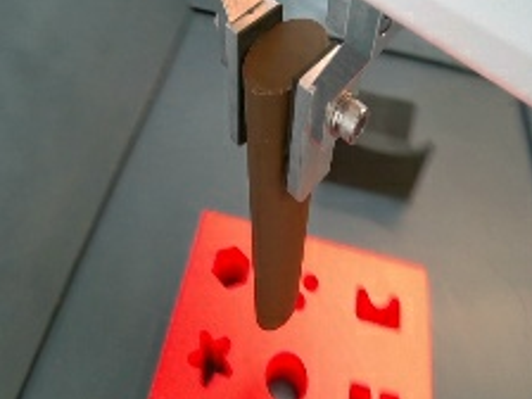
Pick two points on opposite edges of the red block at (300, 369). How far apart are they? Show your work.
Physical size ≈ 23.4 cm
Opposite edges: (157, 369), (431, 369)
Apparent size = 431 - 157 = 274 px
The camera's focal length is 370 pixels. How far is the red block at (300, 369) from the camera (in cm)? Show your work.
Distance from the camera = focal length · physical size / apparent size = 370 · 23.4 / 274 = 31.6 cm
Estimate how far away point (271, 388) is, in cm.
35.0
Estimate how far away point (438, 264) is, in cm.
42.6
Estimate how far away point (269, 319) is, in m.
0.23
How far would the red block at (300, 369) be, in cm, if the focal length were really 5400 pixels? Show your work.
Distance from the camera = focal length · physical size / apparent size = 5400 · 23.4 / 274 = 461.2 cm
